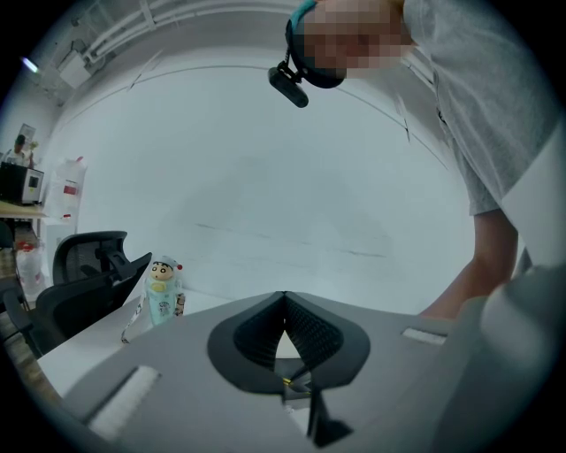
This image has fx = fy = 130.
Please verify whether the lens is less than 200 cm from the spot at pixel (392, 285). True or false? True
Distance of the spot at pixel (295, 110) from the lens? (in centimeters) 60.5
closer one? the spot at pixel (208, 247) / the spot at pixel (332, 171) spot at pixel (208, 247)
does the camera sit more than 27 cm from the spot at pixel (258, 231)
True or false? True
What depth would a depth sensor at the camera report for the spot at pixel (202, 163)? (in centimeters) 53.4
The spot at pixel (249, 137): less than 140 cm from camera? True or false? True
